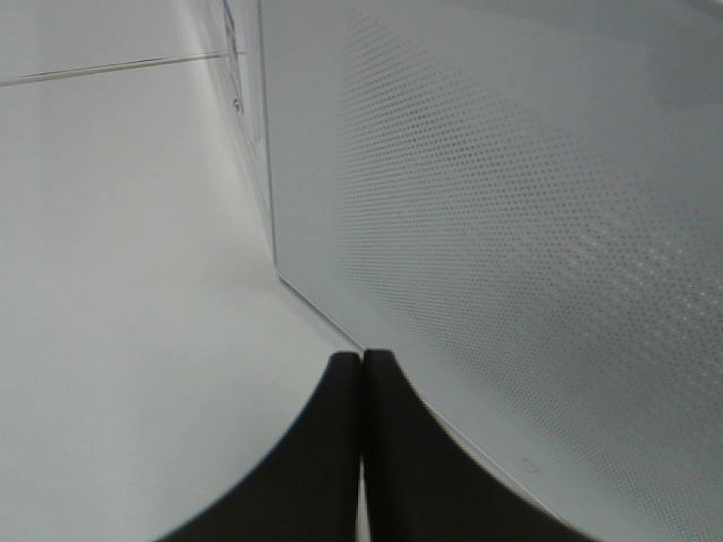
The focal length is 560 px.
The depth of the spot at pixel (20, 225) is 379 mm.
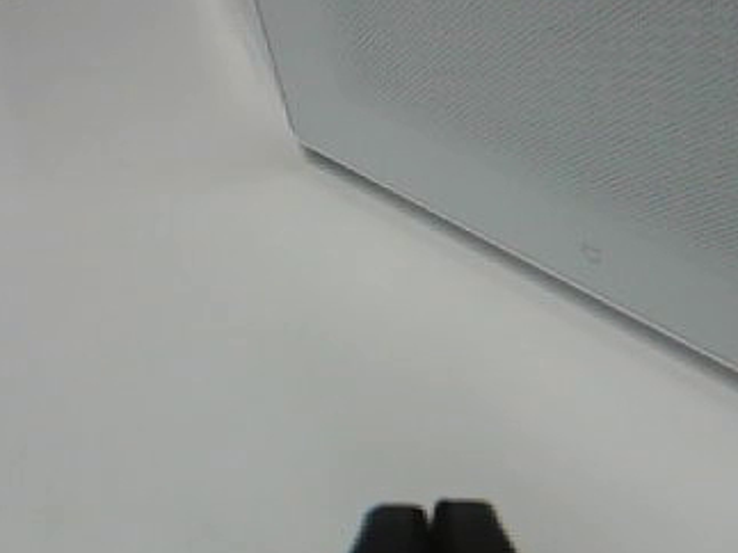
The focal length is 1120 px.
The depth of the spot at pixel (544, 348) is 443 mm.
